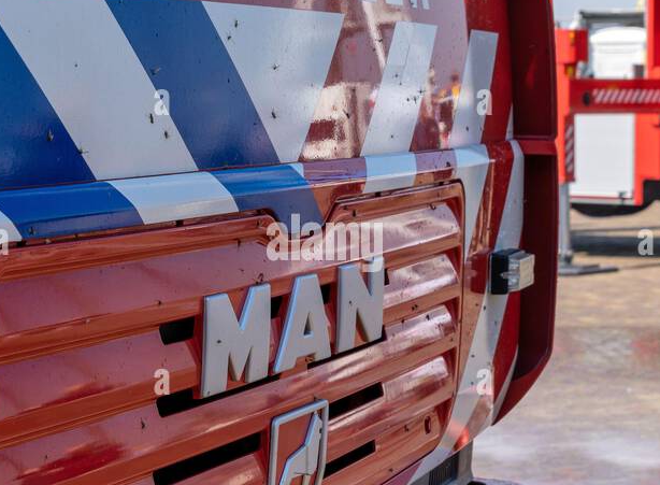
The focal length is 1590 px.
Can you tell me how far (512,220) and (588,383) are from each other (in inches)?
227

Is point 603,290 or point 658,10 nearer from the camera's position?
point 603,290

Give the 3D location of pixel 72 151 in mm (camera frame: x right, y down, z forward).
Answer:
(-323, -114, 2001)

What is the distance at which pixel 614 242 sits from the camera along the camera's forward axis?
17.3 metres

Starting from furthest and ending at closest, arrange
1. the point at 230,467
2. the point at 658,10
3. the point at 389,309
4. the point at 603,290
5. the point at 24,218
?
the point at 658,10 → the point at 603,290 → the point at 389,309 → the point at 230,467 → the point at 24,218

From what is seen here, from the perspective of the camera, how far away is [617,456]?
23.7 ft

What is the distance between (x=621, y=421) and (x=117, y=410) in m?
6.28

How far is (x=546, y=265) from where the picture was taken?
3594 mm

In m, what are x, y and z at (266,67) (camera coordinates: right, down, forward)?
(-0.10, -0.27, 2.46)

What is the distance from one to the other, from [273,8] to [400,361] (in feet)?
2.39

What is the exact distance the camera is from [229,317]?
2257mm

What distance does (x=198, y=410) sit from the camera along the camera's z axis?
7.24ft

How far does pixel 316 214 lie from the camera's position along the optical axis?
2532 mm

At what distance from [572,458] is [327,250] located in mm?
4837

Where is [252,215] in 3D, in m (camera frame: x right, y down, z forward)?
(-0.11, -0.04, 2.34)

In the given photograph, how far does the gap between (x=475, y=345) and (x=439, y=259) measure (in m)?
0.32

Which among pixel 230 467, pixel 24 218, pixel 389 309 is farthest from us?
pixel 389 309

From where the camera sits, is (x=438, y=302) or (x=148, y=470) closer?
(x=148, y=470)

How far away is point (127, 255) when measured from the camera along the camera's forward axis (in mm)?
2050

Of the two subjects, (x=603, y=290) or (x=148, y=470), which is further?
(x=603, y=290)

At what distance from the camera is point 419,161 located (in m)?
2.97

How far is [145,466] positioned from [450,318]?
1.17 metres

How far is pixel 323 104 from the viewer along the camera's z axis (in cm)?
264
